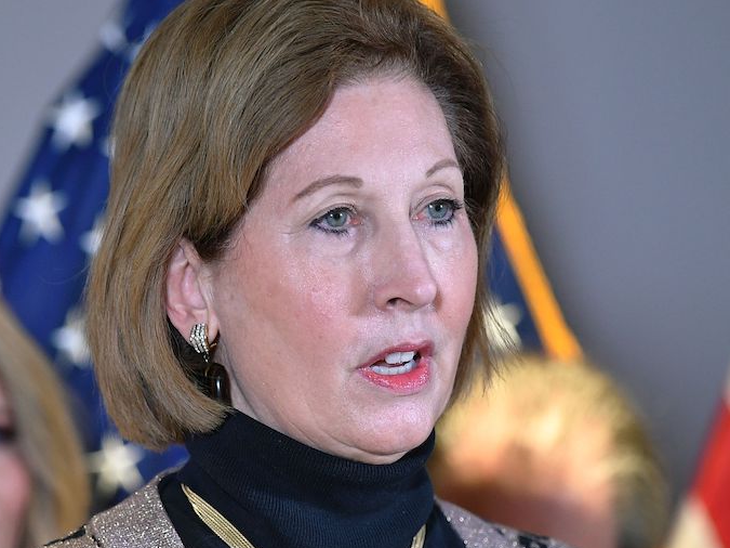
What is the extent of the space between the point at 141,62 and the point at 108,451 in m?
3.64

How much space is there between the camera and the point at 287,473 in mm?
3468

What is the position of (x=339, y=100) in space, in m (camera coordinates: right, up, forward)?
(-0.03, 0.19, 3.43)

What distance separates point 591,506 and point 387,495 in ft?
8.26

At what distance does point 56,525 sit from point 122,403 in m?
2.67

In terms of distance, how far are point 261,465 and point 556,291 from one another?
431 centimetres

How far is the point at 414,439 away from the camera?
3.36 meters

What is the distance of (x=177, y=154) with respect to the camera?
11.2ft

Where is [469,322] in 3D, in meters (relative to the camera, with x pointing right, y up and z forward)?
(0.13, -0.06, 3.99)

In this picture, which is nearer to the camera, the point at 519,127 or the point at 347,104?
the point at 347,104

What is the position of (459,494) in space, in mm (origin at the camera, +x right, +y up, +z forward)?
(181, -425, 6045)

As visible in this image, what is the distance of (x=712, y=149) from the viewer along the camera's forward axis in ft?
25.5

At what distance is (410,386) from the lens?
132 inches

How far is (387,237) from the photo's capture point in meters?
3.32

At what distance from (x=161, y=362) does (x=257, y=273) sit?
0.23 metres

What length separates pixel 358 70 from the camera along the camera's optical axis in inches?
137

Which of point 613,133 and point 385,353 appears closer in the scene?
point 385,353

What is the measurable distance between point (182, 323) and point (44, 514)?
9.22 feet

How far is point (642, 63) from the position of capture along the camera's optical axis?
7.78m

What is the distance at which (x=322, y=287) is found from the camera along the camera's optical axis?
10.9ft
